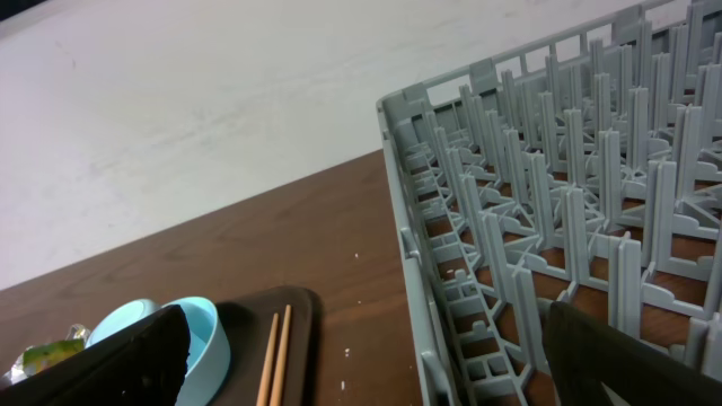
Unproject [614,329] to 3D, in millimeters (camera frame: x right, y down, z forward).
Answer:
(54, 27, 76)

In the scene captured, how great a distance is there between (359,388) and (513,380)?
10.8 centimetres

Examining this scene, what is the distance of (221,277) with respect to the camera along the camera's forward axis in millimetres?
461

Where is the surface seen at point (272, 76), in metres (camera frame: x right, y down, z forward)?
(-0.127, -0.187, 0.546)

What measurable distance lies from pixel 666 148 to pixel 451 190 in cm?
20.0

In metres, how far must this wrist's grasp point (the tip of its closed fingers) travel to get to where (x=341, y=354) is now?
0.223

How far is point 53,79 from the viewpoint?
530 mm

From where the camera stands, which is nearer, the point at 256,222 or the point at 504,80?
the point at 504,80

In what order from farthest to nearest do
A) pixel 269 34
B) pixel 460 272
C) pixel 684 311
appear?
1. pixel 269 34
2. pixel 460 272
3. pixel 684 311

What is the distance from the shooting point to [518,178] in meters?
0.343

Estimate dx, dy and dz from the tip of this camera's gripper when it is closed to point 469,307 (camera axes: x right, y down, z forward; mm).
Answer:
(86, 46, 185)

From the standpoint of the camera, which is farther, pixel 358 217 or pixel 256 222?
pixel 256 222

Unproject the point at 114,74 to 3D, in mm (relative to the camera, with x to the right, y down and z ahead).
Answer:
(-357, -186, 532)

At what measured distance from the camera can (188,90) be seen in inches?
21.56

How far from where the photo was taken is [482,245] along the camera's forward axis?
1.028 feet

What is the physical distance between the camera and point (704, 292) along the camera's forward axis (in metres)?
0.233

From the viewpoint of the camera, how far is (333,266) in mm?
400

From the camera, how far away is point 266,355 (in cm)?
31.8

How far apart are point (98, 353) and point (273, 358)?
0.272 meters

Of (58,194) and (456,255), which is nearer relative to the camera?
(456,255)

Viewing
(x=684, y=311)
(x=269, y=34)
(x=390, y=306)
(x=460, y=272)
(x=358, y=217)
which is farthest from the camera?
(x=269, y=34)

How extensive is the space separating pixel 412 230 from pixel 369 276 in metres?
0.133

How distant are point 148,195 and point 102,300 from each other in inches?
7.30

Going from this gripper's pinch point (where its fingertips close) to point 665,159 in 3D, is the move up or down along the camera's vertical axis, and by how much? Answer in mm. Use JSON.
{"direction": "up", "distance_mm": 73}

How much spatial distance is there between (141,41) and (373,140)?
0.367 m

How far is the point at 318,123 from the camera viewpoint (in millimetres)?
584

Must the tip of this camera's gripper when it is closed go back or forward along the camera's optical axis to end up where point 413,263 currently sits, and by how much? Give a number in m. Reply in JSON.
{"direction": "forward", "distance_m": 0.112}
